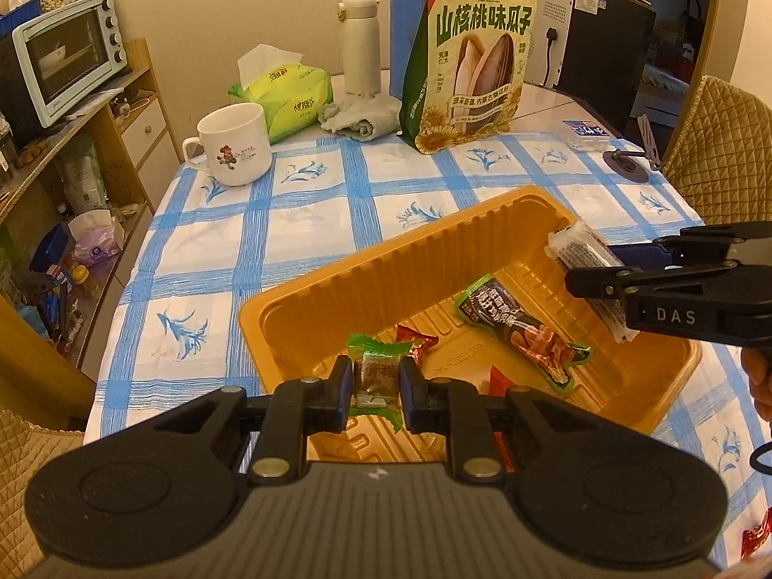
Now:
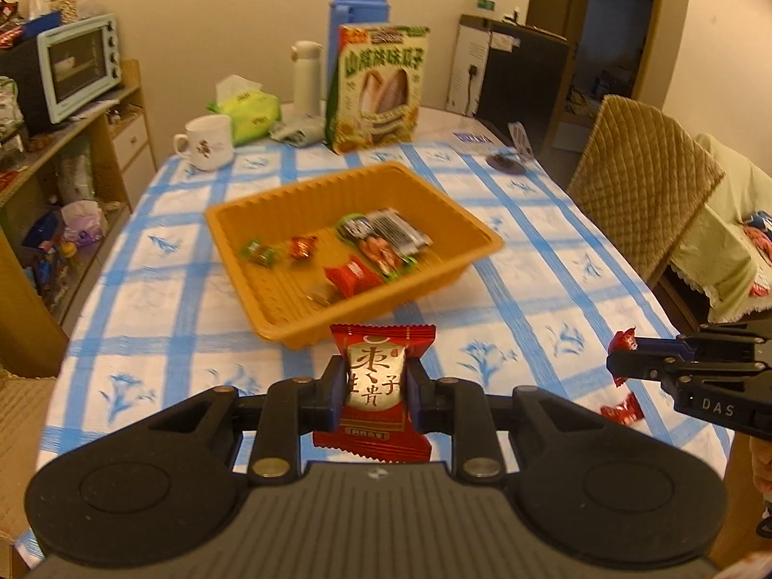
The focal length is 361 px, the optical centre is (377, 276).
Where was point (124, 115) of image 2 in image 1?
[134, 103]
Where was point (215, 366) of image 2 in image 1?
hidden
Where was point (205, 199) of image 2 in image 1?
[236, 240]
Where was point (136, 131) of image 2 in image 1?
[150, 119]
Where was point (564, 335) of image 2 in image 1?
[726, 445]
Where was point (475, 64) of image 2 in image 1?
[554, 27]
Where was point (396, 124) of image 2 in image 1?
[497, 109]
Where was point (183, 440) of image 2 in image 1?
on the gripper
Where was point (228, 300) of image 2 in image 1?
hidden
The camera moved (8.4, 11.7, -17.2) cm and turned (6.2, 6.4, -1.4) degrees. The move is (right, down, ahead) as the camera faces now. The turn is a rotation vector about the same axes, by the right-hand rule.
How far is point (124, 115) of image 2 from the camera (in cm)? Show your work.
In image 1: (134, 103)
Lens distortion: too large to triangulate
Estimated depth ≈ 100.2 cm
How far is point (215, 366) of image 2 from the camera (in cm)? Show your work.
In image 1: hidden, so can't triangulate
Estimated depth ≈ 30.7 cm
